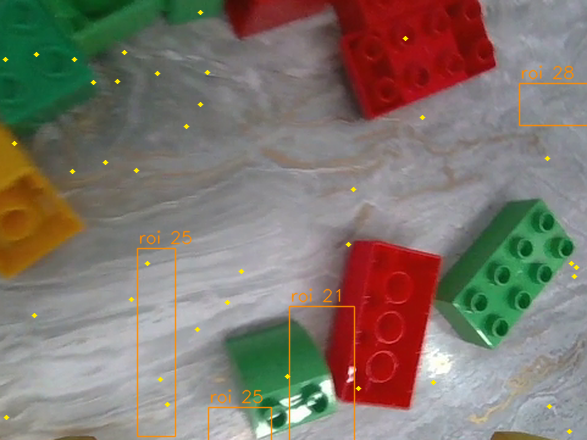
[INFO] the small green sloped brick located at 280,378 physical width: 3.3 centimetres
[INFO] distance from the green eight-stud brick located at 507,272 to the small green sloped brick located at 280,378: 10.9 centimetres
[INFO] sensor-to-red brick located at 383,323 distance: 19.3 centimetres
